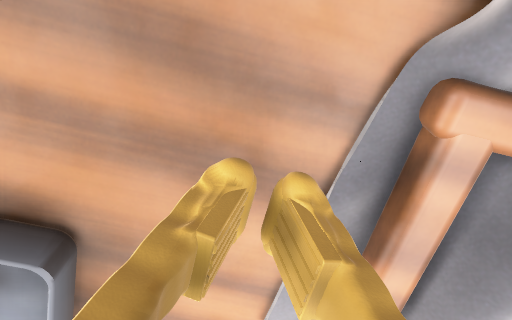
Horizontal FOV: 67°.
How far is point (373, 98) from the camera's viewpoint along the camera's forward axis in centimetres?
15.7

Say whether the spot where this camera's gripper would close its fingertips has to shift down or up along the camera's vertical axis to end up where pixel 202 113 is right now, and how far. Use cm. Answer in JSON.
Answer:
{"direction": "up", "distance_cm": 3.3}

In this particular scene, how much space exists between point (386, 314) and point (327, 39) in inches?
3.93

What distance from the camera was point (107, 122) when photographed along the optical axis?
0.16 metres

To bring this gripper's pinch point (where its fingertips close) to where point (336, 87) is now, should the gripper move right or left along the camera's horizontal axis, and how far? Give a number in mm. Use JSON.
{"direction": "right", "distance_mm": 31}

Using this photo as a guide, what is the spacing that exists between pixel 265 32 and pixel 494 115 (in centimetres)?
8.5

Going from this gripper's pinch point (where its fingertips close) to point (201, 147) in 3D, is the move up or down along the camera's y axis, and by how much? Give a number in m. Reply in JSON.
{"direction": "up", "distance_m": 0.019}

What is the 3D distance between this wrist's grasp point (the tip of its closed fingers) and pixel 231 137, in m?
0.04

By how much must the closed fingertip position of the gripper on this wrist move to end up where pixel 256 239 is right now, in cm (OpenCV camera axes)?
(-0.1, 2.5, 5.3)

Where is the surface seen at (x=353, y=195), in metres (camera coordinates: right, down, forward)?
(0.042, 0.015, 0.169)

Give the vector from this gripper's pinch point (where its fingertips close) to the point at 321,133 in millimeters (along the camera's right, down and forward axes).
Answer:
(27, -25, 28)

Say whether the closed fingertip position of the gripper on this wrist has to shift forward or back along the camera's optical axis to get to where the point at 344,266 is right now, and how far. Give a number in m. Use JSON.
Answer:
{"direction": "back", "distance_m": 0.037}

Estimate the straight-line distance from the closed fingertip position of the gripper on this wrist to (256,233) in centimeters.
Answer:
5.5

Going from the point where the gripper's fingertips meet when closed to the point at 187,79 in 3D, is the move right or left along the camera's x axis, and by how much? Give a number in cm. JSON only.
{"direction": "left", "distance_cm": 2.8}

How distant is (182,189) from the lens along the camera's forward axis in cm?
17.5

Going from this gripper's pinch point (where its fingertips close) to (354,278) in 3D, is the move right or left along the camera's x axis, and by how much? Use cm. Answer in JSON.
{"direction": "right", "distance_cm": 2.3}

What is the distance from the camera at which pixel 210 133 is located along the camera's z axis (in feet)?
0.54

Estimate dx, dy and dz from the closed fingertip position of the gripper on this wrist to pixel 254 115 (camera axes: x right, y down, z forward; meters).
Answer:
(-0.002, -0.032, 0.025)

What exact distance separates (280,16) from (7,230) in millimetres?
147

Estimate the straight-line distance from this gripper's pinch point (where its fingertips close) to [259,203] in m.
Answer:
0.04
